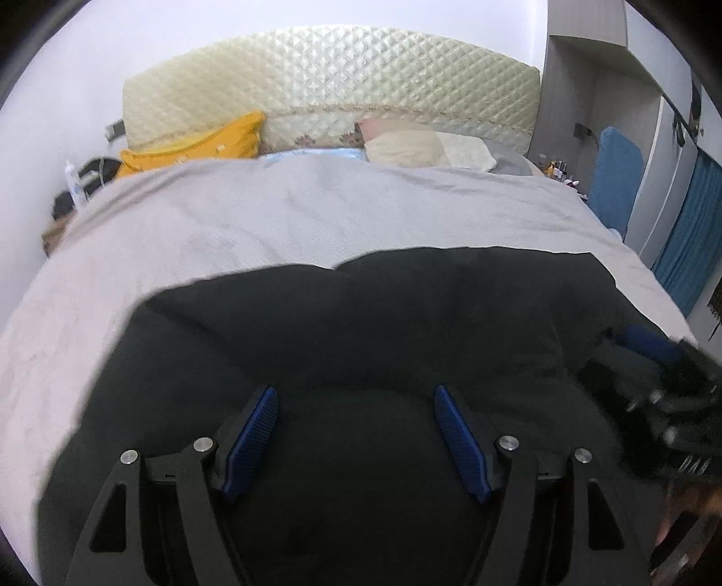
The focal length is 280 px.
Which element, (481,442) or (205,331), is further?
(205,331)

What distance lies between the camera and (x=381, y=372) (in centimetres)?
13.9

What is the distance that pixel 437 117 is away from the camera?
0.822m

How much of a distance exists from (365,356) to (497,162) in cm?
86.5

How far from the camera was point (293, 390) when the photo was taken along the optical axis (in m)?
0.136

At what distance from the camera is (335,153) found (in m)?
0.778

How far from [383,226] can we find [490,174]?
45.5 centimetres

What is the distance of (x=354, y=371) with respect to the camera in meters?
0.139

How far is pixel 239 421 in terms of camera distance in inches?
3.65

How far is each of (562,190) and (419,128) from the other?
0.513 metres

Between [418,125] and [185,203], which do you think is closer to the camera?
[185,203]

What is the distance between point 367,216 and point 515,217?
31.3 cm

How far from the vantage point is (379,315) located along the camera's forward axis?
157 millimetres

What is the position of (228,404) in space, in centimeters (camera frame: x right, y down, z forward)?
(-6.4, 4.5, 12.2)

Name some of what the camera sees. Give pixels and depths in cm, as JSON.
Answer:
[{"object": "large black padded garment", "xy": [361, 325], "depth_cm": 15.3}, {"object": "grey bedspread", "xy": [271, 217], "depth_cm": 44.1}, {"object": "cream quilted headboard", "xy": [334, 86], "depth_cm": 73.1}, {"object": "yellow pillow", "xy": [203, 144], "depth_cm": 68.4}]

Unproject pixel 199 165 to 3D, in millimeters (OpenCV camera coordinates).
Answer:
(-430, -405, 582)

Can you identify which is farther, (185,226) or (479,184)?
(479,184)

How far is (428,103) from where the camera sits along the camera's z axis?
0.782 m
